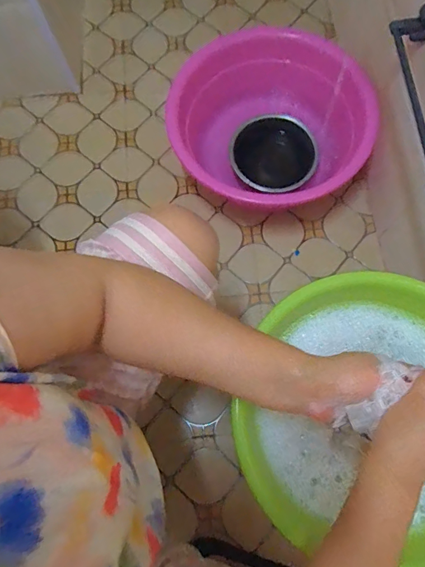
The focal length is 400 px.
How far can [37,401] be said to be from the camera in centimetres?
29.0

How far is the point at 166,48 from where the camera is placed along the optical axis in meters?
1.090

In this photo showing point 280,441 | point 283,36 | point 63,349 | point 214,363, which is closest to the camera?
point 63,349

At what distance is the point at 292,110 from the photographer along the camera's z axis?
1012 mm

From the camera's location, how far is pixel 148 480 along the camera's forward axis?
0.445 meters

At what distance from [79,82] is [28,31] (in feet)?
0.550

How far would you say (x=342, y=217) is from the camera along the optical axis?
0.916 metres

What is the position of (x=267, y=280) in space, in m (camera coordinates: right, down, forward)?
(0.129, -0.007, 0.914)

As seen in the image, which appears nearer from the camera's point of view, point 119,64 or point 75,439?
point 75,439

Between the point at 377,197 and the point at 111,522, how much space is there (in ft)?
2.903

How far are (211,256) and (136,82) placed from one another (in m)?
0.801

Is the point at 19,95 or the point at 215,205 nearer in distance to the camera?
the point at 215,205

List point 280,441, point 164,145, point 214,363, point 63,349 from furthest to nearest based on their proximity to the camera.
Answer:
point 164,145
point 280,441
point 214,363
point 63,349

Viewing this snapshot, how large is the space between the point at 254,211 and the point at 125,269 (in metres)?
0.623

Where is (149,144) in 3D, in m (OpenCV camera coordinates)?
(-0.165, -0.363, 1.062)

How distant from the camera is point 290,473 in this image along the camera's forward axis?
480 millimetres

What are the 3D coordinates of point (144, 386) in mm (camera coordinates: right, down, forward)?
(-87, 133, 513)

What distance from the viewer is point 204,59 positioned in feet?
2.951

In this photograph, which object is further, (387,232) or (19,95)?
(19,95)

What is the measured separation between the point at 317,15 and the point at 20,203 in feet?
3.094

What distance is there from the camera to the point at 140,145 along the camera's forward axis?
1058 mm

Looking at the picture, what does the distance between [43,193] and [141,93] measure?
36.5 cm

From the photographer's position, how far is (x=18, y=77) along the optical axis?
1046mm
